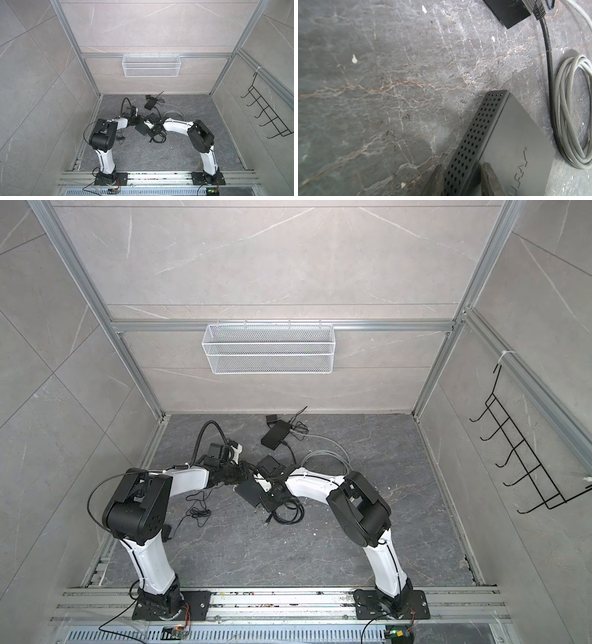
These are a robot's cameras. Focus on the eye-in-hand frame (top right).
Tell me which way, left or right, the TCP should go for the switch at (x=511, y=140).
right

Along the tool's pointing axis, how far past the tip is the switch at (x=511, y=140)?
about 2.3 cm

